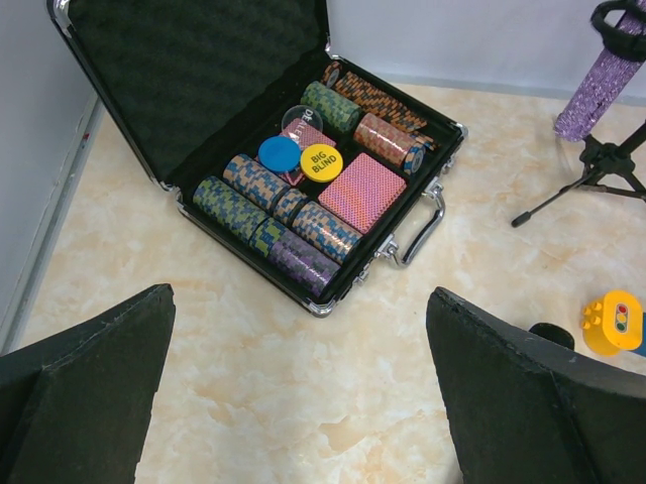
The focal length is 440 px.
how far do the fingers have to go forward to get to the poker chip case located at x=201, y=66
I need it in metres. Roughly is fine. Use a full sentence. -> Projected onto the approach axis, the distance from the fingertips to the poker chip case located at x=201, y=66 comes to 0.34 m.
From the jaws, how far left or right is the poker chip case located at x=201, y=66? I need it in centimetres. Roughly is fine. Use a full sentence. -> Taken left-right from the claw, the poker chip case located at x=201, y=66 is located 10 cm to the left.
